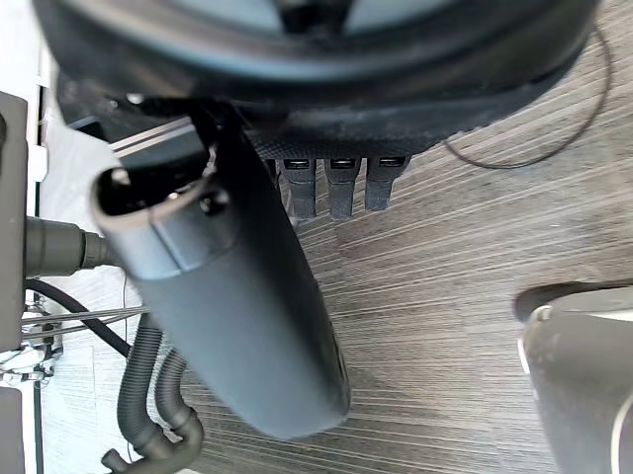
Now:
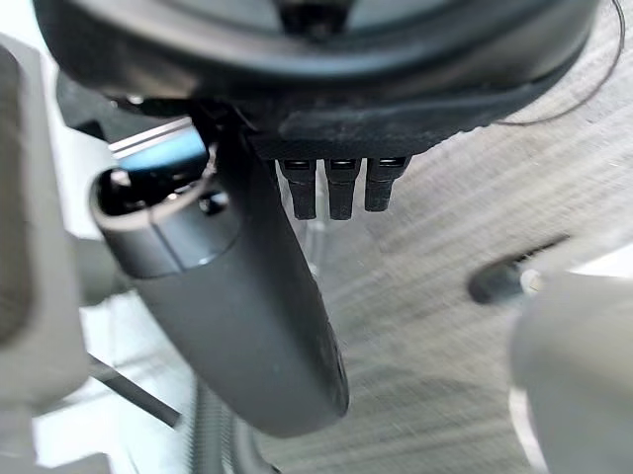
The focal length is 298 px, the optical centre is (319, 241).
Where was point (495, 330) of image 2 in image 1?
[417, 347]
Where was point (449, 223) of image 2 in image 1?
[403, 243]
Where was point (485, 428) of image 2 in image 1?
[390, 423]
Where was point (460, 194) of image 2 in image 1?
[418, 218]
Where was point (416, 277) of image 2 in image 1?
[366, 284]
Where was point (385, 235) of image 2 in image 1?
[348, 239]
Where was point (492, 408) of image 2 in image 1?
[399, 409]
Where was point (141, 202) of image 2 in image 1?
on the gripper
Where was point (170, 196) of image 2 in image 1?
on the gripper
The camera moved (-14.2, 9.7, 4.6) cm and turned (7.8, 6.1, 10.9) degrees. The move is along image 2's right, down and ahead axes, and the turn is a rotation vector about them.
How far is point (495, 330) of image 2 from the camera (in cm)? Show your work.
In image 1: (417, 347)
Lens distortion: small
Without the rotation = (417, 347) rotated by (-7.8, -6.1, -10.9) degrees = (410, 372)
Shift in x = 410 − 495 = -85 px
Pixels from centre = 410 − 319 = 91 px
Depth = (focal length × move right − pixels from centre × move ahead) / shift = (298 × (-14.2) − 91 × 4.6) / (-85) = (-4231.6 − 418.6) / (-85) = -4650.2 / (-85) = 54.7 cm
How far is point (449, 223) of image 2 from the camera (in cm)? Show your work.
In image 1: (403, 243)
Lens distortion: small
Without the rotation = (403, 243) rotated by (-7.8, -6.1, -10.9) degrees = (373, 270)
Shift in x = 373 − 449 = -76 px
Pixels from centre = 373 − 319 = 54 px
Depth = (focal length × move right − pixels from centre × move ahead) / shift = (298 × (-14.2) − 54 × 4.6) / (-76) = (-4231.6 − 248.4) / (-76) = -4480 / (-76) = 58.9 cm
